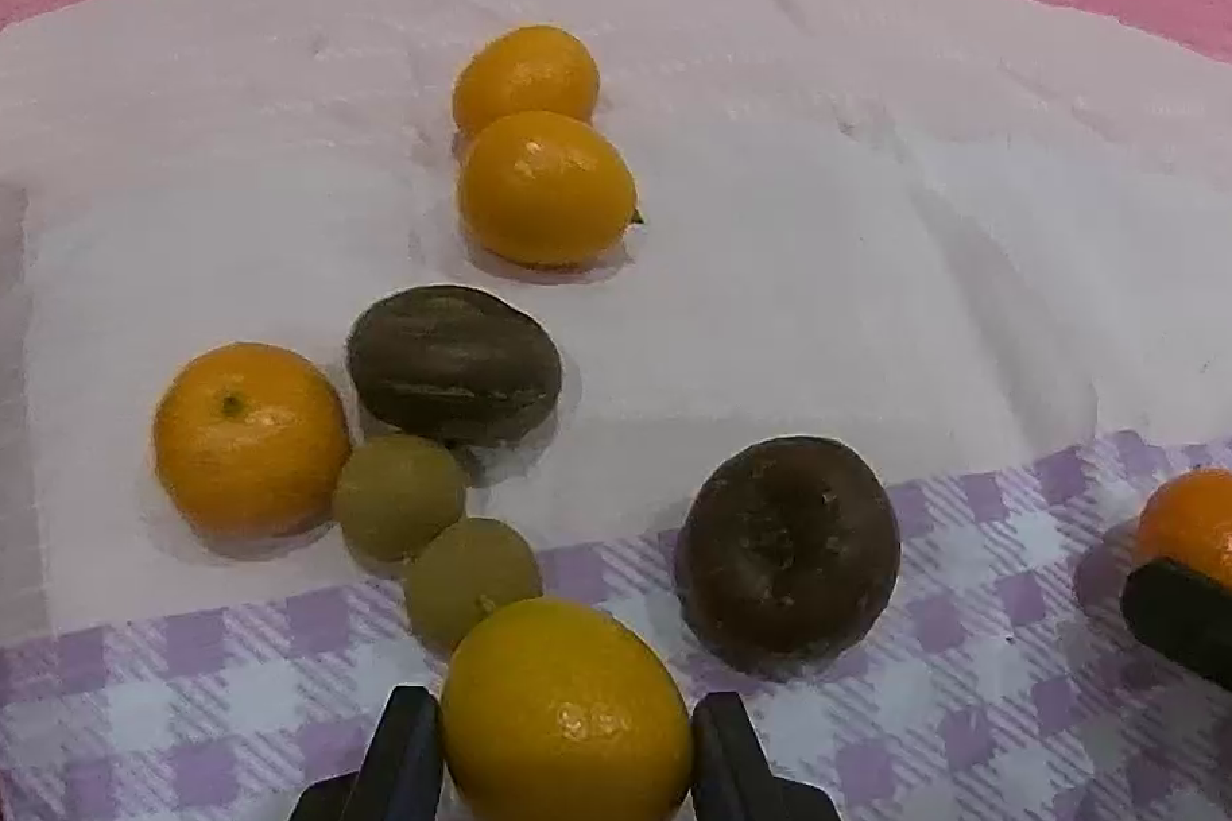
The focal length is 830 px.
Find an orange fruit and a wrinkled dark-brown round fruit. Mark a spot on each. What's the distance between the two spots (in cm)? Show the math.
Orange fruit: at (247, 426), depth ≈ 13.9 cm
Wrinkled dark-brown round fruit: at (794, 541), depth ≈ 14.2 cm
Gap in the image plane ≈ 9.9 cm
Depth gap = 14.2 - 13.9 = 0.3 cm
Distance = sqrt(gap in the image plane^2 + depth gap^2) = sqrt(9.9^2 + 0.3^2) = 9.9 cm
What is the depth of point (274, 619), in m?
0.15
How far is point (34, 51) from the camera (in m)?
0.22
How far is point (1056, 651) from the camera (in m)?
0.17
